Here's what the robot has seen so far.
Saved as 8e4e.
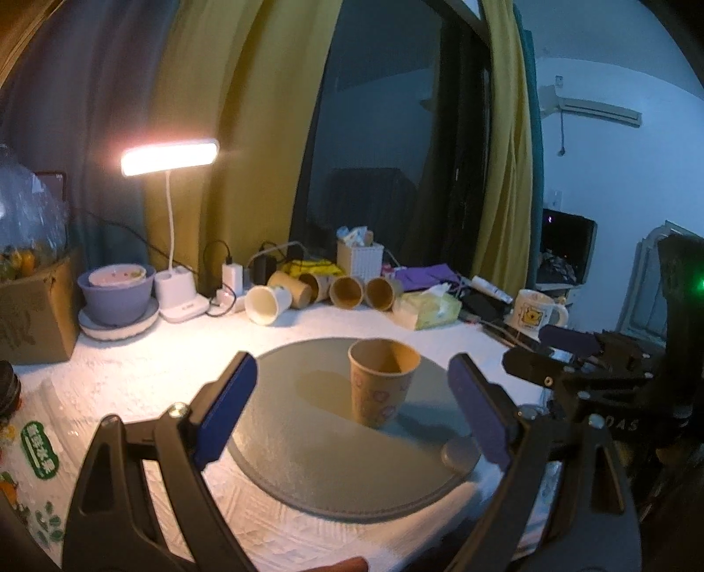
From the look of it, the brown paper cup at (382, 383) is 9 inches from the camera.
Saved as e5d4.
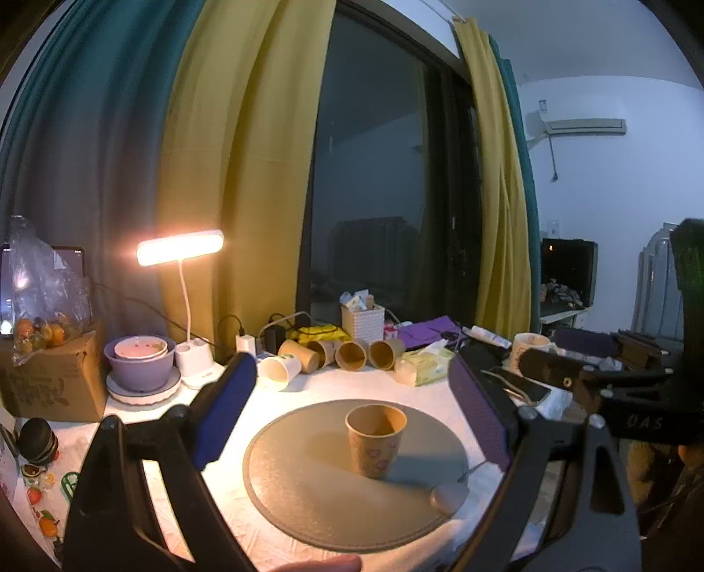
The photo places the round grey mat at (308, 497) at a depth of 10 inches.
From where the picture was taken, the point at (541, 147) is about 65 inches away.
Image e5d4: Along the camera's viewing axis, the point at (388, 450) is 11 inches out.
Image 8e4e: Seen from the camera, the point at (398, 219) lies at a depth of 43 inches.
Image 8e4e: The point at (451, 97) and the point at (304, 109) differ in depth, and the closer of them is the point at (304, 109).
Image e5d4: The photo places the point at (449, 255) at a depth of 50 inches.
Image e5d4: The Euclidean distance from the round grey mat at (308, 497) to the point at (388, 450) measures 4 inches.
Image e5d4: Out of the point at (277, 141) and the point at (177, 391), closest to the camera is the point at (177, 391).
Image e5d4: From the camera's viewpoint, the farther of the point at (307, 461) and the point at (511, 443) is the point at (307, 461).
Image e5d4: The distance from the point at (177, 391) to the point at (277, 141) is 24 inches.
